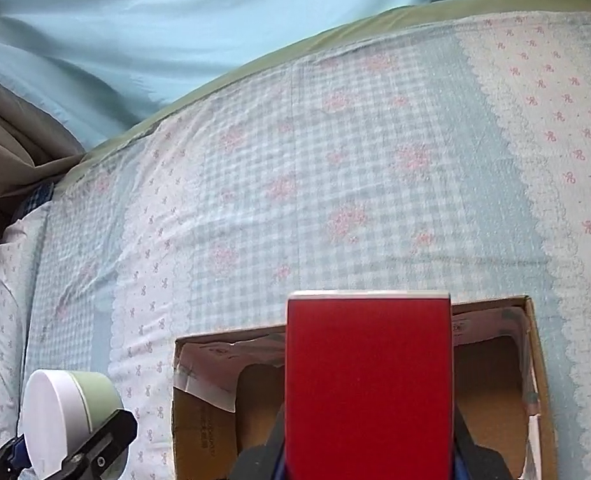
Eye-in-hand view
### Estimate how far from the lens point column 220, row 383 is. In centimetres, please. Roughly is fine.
38 cm.

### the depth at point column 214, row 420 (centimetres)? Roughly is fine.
36 cm.

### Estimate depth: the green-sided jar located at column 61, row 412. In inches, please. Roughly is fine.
6 in.

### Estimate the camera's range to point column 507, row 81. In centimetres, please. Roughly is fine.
42 cm.

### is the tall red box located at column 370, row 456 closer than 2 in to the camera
Nope.

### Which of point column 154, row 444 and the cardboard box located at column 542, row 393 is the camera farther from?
Point column 154, row 444.

